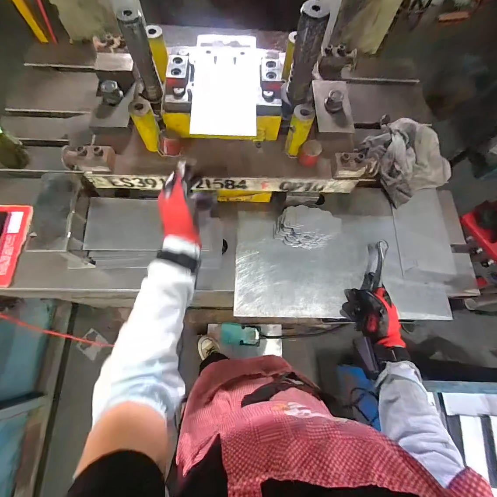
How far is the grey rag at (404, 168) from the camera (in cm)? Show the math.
Edge pixels: (388, 122), (422, 190)
True span ≈ 20.3 cm
Span in pixels = √((422 - 388)² + (190 - 122)²) = 76 px
Focal length ≈ 250 px
Depth = focal length · true span / span in pixels = 250 · 20.3 / 76 = 66.8 cm
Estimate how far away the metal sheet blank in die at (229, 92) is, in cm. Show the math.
Edge pixels: (228, 35), (222, 137)
True span ≈ 19.9 cm
Span in pixels = √((228 - 222)² + (137 - 35)²) = 102 px
Depth = focal length · true span / span in pixels = 250 · 19.9 / 102 = 48.8 cm
